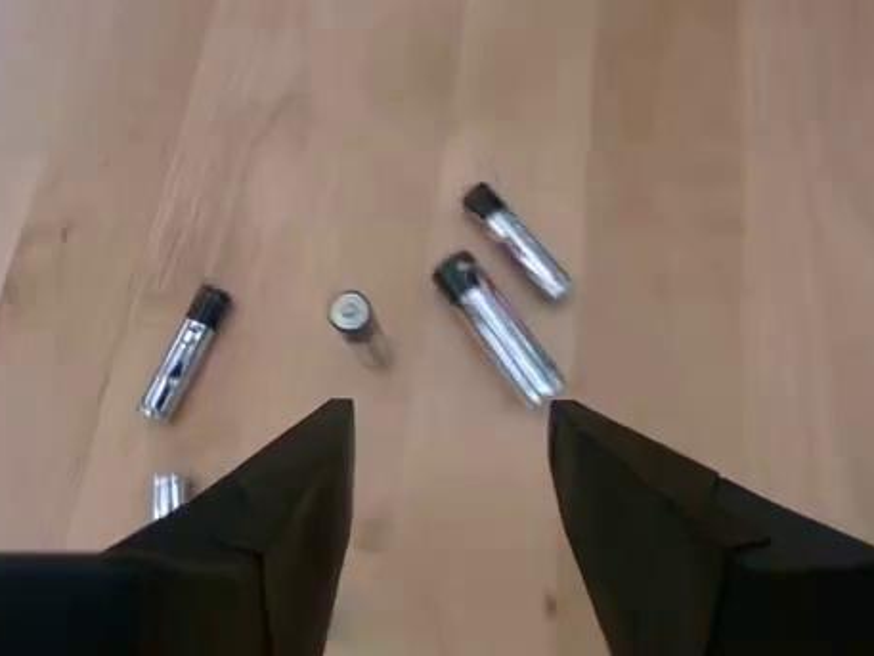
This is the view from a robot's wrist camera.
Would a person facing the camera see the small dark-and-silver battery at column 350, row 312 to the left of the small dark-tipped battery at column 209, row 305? Yes
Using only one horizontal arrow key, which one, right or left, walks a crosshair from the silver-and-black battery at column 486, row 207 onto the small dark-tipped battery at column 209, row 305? Left
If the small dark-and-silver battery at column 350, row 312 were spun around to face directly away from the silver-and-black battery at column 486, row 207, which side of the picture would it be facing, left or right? Left
